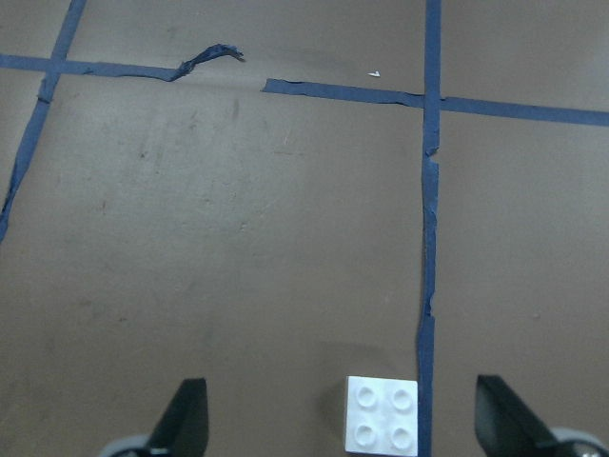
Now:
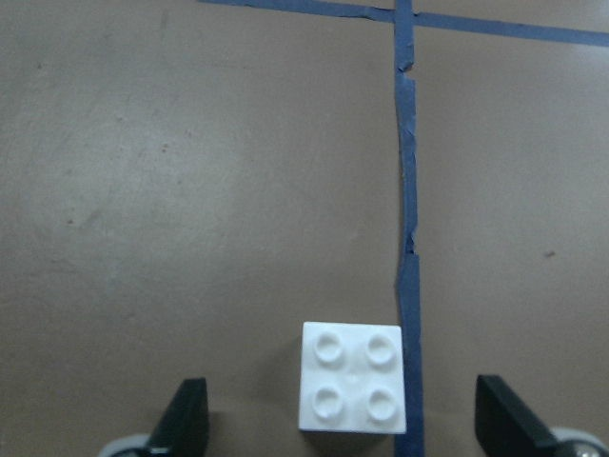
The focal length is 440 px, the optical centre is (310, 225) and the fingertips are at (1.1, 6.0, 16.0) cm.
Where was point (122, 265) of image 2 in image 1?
[217, 322]
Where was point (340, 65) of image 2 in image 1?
[378, 150]
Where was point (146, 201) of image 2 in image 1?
[230, 270]
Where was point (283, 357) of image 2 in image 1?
[333, 394]
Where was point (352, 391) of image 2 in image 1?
[382, 427]
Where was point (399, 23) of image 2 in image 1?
[428, 108]
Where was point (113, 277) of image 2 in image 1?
[211, 331]
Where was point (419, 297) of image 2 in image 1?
[433, 352]
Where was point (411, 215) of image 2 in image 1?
[430, 284]
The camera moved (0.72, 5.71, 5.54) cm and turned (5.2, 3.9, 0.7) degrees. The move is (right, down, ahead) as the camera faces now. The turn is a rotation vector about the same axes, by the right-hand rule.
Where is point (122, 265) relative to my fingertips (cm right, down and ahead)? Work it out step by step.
Same point in image 1: (217, 322)
Lens distortion: small
With the camera's turn undone = (217, 322) rotated by (-5.2, -3.9, -0.7) degrees = (184, 368)
Parallax in y = 368 - 265 = 103 px
Pixels from centre = 368 - 225 = 143 px
Depth = (focal length * move down - pixels from centre * move ahead) / parallax = (440 * 5.71 - 143 * 5.54) / 103 = (2512.4 - 792.22) / 103 = 1720.18 / 103 = 16.7 cm
Right of the camera = (x - centre x) * depth / focal length = (122 - 310) * 16.7 / 440 = -7.1 cm
Down from the camera = (y - centre y) * depth / focal length = (265 - 225) * 16.7 / 440 = 1.5 cm
From the fingertips = (right, down, depth) - fingertips = (-7.1, 1.5, 16.7) - (1.1, 6.0, 16.0) = (-8.2, -4.5, 0.7) cm
Is that point where the fingertips would close? no
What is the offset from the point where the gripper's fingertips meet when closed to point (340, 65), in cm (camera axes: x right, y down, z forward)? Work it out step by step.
Same point in image 1: (378, 150)
Lens distortion: small
With the camera's turn undone = (378, 150) rotated by (-5.2, -3.9, -0.7) degrees = (346, 190)
Parallax in y = 190 - 65 = 125 px
Pixels from centre = 190 - 225 = -35 px
Depth = (focal length * move down - pixels from centre * move ahead) / parallax = (440 * 5.71 - (-35) * 5.54) / 125 = (2512.4 - (-193.9)) / 125 = 2706.3 / 125 = 21.7 cm
Right of the camera = (x - centre x) * depth / focal length = (340 - 310) * 21.7 / 440 = 1.5 cm
Down from the camera = (y - centre y) * depth / focal length = (65 - 225) * 21.7 / 440 = -7.9 cm
From the fingertips = (right, down, depth) - fingertips = (1.5, -7.9, 21.7) - (1.1, 6.0, 16.0) = (0.4, -13.9, 5.7) cm
Is that point where the fingertips would close? no
